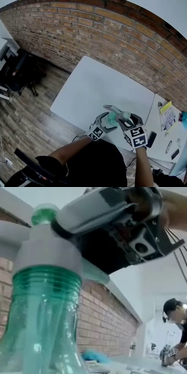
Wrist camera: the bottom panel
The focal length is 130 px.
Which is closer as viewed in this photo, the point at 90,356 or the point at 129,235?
the point at 129,235

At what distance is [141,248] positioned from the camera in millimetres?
193

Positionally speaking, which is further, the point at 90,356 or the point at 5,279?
the point at 90,356

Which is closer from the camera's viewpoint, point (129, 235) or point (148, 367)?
point (129, 235)

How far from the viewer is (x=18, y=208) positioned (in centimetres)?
50.6

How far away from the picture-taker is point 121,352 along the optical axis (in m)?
1.890

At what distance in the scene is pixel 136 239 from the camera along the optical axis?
18.4cm

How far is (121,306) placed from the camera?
1.940 meters

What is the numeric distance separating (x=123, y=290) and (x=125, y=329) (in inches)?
34.75

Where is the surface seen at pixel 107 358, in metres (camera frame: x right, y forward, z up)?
(0.156, 0.986, -0.603)

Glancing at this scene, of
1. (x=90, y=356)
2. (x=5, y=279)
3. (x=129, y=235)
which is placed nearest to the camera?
(x=129, y=235)

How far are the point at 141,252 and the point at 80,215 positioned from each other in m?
0.112

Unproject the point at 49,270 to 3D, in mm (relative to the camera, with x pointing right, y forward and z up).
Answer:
(-32, 99, 9)

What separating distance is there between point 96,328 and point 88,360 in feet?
1.133

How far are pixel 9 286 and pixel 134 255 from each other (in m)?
0.479

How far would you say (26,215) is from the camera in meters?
0.550

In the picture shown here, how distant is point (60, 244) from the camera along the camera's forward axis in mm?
115

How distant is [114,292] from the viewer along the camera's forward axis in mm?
1450

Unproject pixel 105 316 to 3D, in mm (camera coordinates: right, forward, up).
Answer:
(129, 1353, -351)

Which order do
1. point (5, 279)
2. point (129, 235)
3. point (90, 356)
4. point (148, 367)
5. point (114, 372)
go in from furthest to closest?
1. point (148, 367)
2. point (90, 356)
3. point (114, 372)
4. point (5, 279)
5. point (129, 235)

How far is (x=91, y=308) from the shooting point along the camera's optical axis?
3.609 ft

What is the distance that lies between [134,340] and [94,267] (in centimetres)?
216.1
